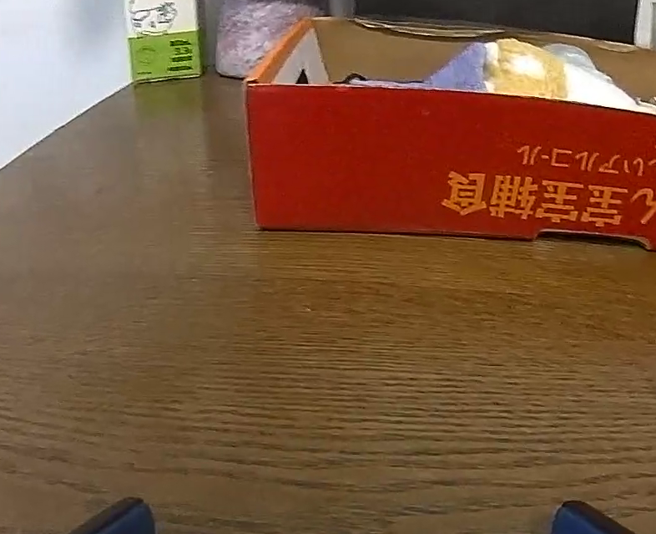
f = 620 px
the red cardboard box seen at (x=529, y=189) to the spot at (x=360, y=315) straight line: 10.1 cm.
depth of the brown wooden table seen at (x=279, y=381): 20.5 cm.
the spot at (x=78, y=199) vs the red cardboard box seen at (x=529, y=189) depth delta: 7.8 cm.
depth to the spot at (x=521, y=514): 15.3 cm.
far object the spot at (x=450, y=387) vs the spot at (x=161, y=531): The spot at (x=450, y=387).
